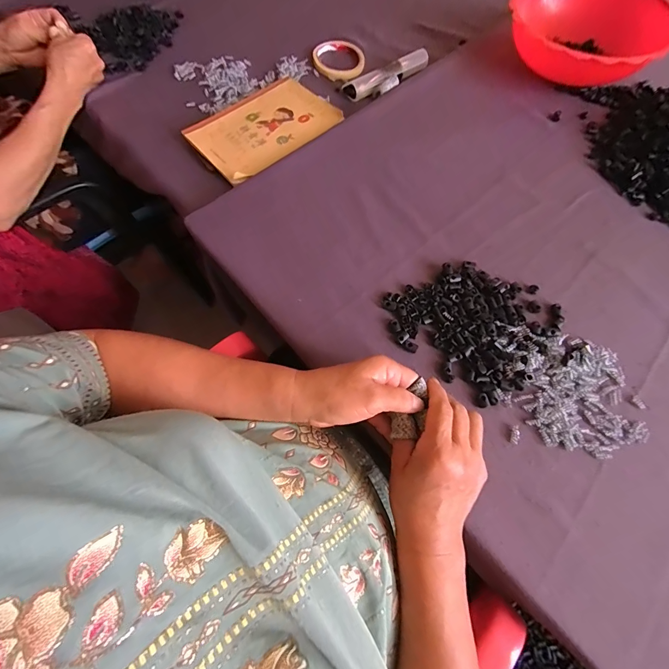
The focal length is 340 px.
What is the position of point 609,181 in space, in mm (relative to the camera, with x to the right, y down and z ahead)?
(392, -218, 480)

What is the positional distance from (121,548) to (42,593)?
3.1 cm

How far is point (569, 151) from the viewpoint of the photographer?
0.505 metres

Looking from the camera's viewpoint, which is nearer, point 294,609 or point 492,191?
point 294,609

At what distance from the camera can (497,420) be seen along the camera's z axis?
1.152 ft

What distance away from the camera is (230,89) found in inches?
22.60

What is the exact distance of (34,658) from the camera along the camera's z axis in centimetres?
12.8

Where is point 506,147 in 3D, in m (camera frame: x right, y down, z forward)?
(0.260, -0.283, 0.508)

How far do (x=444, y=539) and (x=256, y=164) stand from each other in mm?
521

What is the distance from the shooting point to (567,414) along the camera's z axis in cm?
35.1

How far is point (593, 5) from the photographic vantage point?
570mm

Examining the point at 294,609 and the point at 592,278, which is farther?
the point at 592,278

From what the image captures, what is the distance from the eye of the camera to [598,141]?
1.666ft

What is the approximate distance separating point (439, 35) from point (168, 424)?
854mm

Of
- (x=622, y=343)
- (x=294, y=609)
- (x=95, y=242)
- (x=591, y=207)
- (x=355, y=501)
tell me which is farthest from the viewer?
(x=95, y=242)

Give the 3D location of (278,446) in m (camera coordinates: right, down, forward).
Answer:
(-0.050, 0.100, 0.298)

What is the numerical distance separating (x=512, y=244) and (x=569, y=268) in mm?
76

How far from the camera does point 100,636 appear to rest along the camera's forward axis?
0.144 meters

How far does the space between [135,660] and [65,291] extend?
0.694 meters

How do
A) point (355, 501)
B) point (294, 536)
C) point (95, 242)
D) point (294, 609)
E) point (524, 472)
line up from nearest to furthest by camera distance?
point (294, 609)
point (294, 536)
point (355, 501)
point (524, 472)
point (95, 242)

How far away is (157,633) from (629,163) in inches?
27.53

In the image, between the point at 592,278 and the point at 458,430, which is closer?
the point at 458,430

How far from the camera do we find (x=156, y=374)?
0.986 ft
